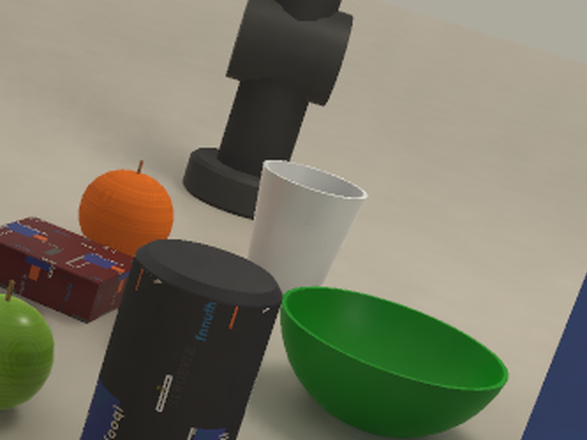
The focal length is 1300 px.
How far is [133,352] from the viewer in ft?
1.77

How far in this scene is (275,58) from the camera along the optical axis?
1.14 meters

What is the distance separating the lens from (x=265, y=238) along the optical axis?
0.95 meters

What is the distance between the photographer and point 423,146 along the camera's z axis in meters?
1.89

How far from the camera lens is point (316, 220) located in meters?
0.94

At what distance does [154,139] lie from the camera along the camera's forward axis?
1.36m

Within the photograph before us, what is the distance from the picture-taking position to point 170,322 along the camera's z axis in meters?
0.53

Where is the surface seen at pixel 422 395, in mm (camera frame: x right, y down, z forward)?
(71, 97, 723)

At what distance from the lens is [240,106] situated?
3.848 ft

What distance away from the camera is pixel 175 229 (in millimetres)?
1057
